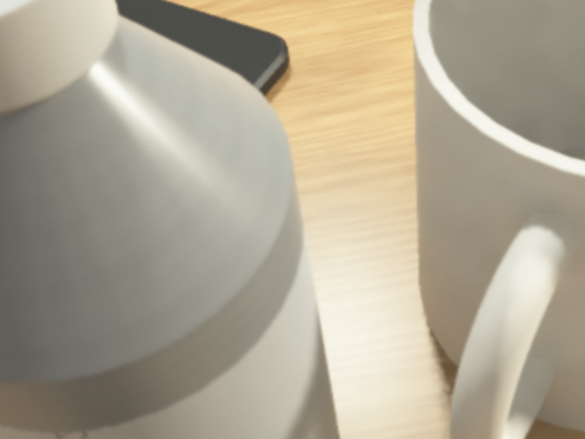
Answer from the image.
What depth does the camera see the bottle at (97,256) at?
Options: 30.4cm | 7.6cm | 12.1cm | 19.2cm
12.1cm
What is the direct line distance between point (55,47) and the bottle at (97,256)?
2.8cm
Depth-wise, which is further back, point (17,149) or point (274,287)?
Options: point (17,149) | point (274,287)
point (274,287)
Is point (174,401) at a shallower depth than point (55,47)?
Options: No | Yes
No
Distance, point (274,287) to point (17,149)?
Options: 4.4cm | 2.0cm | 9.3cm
4.4cm
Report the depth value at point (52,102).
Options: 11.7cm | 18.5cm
11.7cm
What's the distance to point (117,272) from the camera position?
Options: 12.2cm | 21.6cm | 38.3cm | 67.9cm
12.2cm
